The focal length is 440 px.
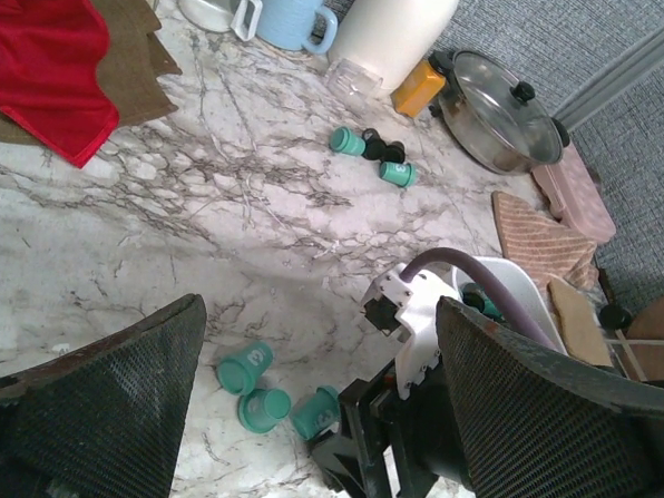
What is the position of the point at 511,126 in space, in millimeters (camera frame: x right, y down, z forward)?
(364, -248, 887)

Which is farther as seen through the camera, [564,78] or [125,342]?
[564,78]

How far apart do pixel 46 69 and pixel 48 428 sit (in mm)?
434

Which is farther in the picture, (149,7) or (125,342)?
(149,7)

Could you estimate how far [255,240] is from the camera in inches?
18.10

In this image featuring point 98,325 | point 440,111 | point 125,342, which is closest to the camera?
point 125,342

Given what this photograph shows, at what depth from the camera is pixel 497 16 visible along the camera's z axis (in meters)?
0.80

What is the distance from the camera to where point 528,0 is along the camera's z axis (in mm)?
779

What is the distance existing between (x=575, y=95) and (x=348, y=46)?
2.017 feet

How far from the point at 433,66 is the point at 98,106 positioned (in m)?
0.49

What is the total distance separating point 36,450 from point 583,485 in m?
0.08

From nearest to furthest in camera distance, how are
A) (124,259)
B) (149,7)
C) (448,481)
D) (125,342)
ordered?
(125,342), (124,259), (448,481), (149,7)

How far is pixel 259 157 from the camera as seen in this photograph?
0.52m

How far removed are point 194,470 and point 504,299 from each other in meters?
0.26

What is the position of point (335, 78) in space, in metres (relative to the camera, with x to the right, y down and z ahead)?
(0.006, -0.256, 0.656)

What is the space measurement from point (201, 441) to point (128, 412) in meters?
0.28

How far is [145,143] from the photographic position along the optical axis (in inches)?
17.59

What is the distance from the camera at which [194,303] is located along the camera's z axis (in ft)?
0.45

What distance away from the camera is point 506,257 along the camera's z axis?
2.225 feet

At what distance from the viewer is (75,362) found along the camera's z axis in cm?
8.7

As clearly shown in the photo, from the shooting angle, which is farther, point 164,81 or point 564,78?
point 564,78

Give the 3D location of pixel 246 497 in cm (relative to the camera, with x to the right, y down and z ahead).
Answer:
(-6.7, 19.4, 33.5)

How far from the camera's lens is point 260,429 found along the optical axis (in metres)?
0.35
